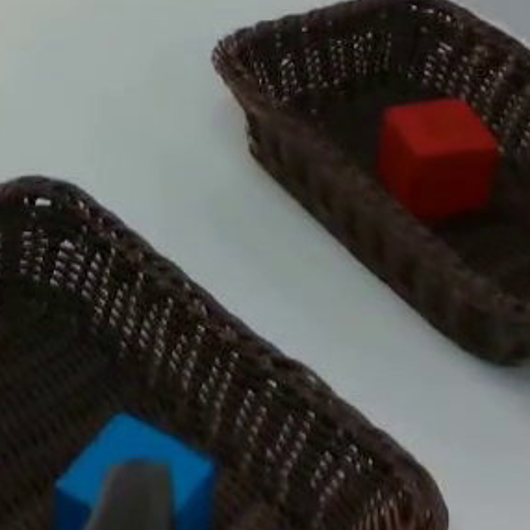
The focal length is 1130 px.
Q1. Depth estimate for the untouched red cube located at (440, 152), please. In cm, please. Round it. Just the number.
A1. 63

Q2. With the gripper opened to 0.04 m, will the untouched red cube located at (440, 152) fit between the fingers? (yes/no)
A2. no

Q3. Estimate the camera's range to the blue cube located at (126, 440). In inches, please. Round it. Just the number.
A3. 19

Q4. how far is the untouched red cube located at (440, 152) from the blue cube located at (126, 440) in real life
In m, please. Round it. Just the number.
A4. 0.27

